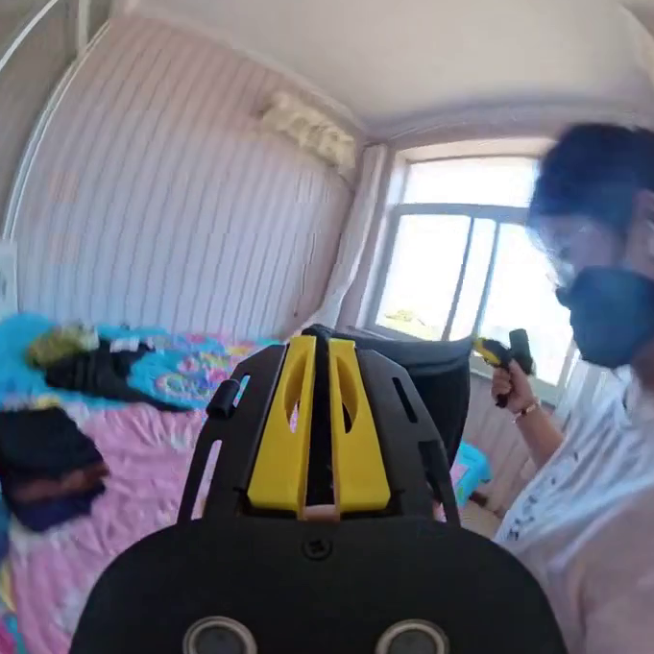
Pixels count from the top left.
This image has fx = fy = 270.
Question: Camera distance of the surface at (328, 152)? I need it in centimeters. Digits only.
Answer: 218.2

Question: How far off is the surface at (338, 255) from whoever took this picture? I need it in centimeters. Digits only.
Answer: 257.0

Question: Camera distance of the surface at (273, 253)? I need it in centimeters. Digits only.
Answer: 227.8

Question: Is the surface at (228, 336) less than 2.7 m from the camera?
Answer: Yes.

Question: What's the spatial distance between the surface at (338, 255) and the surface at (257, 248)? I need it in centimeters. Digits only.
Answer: 79.5

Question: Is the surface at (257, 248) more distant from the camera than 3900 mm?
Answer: No.

